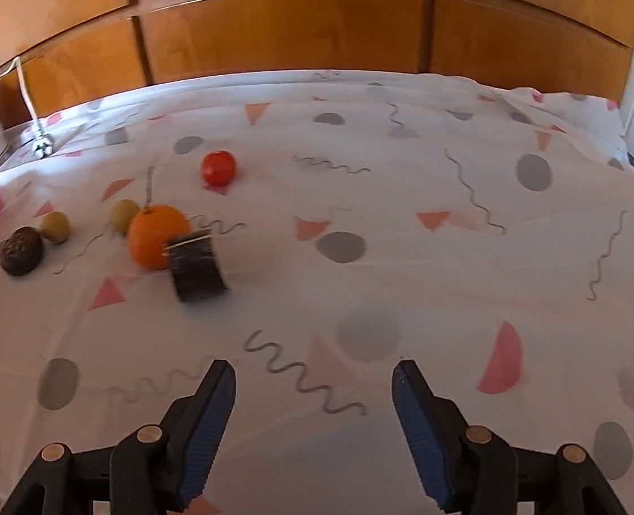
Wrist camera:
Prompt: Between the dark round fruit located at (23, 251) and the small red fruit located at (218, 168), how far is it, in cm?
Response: I get 16.8 cm.

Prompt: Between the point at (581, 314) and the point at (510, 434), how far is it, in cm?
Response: I get 9.6 cm.

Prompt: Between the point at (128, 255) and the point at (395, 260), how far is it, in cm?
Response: I get 17.3 cm.

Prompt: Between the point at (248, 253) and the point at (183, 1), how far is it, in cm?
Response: I get 38.8 cm.

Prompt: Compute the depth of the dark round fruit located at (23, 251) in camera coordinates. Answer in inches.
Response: Maybe 7.3 in.

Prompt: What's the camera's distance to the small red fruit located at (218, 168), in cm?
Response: It's roughly 25.5 cm from the lens.

